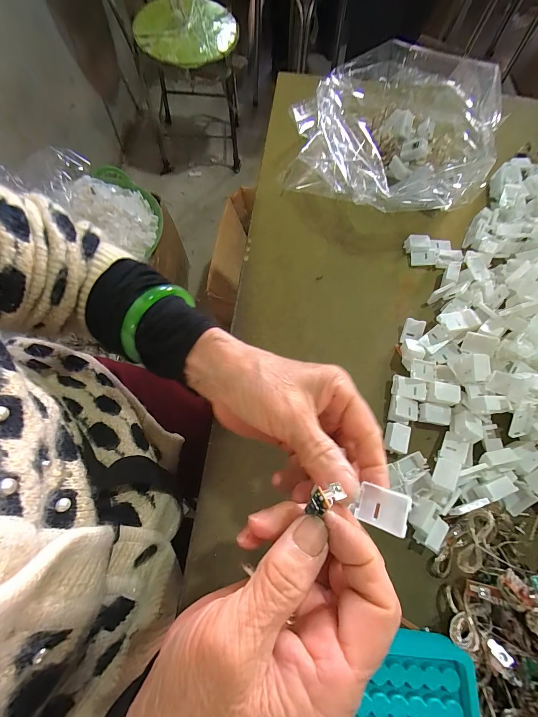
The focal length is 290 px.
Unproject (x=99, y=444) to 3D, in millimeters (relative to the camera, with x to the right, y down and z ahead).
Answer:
(-159, 81, 270)

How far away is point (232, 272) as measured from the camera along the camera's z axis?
856mm

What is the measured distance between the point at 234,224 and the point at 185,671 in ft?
3.13

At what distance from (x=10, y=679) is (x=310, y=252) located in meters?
0.39

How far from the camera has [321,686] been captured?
10.4 cm

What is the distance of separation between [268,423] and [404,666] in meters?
0.19

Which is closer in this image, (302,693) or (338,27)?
(302,693)

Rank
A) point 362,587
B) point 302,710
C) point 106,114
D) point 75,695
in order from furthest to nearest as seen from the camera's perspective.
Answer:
point 106,114 → point 75,695 → point 362,587 → point 302,710

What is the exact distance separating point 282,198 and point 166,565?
43.3 cm

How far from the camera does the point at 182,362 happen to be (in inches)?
8.63

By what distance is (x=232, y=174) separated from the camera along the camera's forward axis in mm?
1374

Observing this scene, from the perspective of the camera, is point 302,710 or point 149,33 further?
point 149,33

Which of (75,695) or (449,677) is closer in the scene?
(449,677)

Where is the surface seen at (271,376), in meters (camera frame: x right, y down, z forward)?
(0.001, 0.011, 0.178)

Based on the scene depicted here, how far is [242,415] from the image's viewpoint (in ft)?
0.59

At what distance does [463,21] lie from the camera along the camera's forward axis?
1638 mm

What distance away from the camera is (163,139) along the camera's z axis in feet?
4.13

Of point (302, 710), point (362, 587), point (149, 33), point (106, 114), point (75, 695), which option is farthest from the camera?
point (106, 114)

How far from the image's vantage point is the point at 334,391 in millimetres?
181

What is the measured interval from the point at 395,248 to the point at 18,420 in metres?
0.39

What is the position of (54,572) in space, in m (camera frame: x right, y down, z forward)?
(-0.119, 0.119, 0.161)

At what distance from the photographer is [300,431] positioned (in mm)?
162

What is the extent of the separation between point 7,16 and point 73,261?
1.20m
